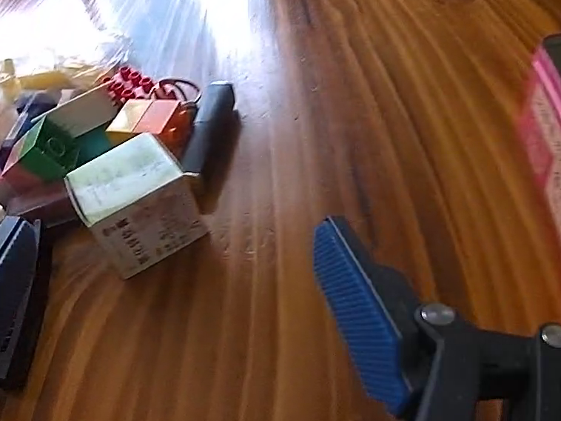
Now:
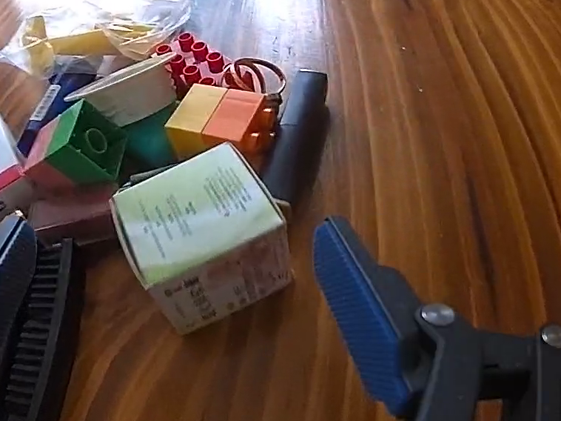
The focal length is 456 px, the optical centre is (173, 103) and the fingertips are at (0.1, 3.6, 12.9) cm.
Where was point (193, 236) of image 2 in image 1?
[121, 191]
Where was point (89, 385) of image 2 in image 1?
[56, 326]
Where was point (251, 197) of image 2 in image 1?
[161, 162]
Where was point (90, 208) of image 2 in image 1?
[54, 196]
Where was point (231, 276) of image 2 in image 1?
[152, 220]
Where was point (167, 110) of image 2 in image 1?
[109, 121]
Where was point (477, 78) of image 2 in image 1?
[365, 75]
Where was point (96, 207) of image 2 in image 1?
[58, 194]
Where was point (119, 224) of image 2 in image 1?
[71, 192]
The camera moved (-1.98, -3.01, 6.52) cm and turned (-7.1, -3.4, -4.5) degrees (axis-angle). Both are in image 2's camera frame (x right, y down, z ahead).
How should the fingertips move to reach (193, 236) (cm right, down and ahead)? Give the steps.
Match in image 1: (121, 191)
Lens distortion: small
With the camera's turn undone = (121, 191) rotated by (7.1, 3.4, 4.5) degrees = (144, 130)
Disparity in y = 130 - 236 = -106 px
Pixels from centre = 130 - 103 = 27 px
Depth = (focal length * move down - pixels from centre * move ahead) / disparity = (456 * (-3.01) - 27 * 6.52) / (-106) = (-1372.56 - 176.04) / (-106) = -1548.6 / (-106) = 14.6 cm
Right of the camera: about 0.7 cm
Down from the camera: about 4.4 cm
From the fingertips = (right, down, depth) - fingertips = (0.7, 4.4, 14.6) - (0.1, 3.6, 12.9) = (0.6, 0.8, 1.7) cm
Would closing now pinch that exact spot? maybe
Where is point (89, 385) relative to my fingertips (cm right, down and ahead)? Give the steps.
Match in image 1: (56, 326)
Lens distortion: too large to triangulate
Depth by eye: about 15.1 cm
Right of the camera: about -3.3 cm
Down from the camera: about 10.9 cm
From the fingertips = (right, down, depth) - fingertips = (-3.3, 10.9, 15.1) - (0.1, 3.6, 12.9) = (-3.4, 7.3, 2.2) cm
Would closing now pinch that exact spot? no
